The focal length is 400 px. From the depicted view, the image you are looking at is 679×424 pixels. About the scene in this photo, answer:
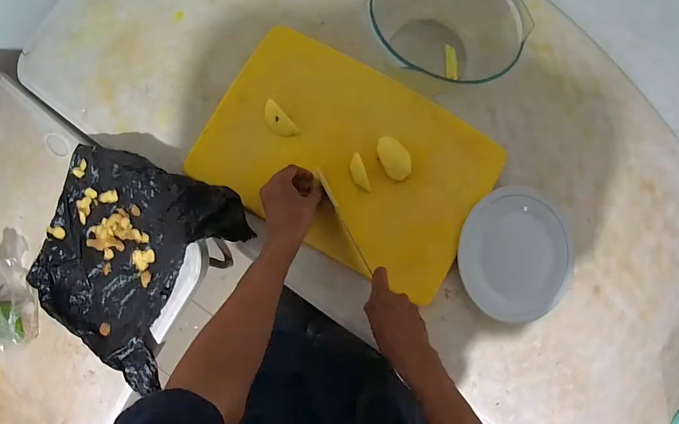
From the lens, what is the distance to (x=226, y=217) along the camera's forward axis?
0.59 metres

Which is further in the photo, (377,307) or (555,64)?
(555,64)

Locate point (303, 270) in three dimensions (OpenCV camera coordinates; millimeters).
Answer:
(-60, 97, 666)

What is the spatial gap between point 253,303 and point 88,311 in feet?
1.33

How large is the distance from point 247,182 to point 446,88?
0.37 meters

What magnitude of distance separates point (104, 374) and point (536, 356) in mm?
791

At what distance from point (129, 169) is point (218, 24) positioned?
0.985ft

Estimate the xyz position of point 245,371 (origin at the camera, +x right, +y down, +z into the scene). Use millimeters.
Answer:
(-89, 148, 348)

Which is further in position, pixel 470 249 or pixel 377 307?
pixel 470 249

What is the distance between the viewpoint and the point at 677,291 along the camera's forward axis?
65.4 centimetres

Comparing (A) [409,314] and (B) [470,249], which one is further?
(B) [470,249]

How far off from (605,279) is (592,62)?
0.43 metres

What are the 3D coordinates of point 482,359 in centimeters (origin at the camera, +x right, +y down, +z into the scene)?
(25.0, 24.7, 62.8)

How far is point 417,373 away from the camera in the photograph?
1.537ft

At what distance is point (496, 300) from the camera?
0.62 meters

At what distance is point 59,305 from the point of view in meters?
0.59

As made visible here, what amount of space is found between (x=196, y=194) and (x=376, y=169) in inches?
10.86

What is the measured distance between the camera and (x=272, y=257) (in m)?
0.46

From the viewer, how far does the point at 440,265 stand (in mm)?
628

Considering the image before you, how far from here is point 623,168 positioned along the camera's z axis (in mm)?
663

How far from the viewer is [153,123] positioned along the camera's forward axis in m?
0.62
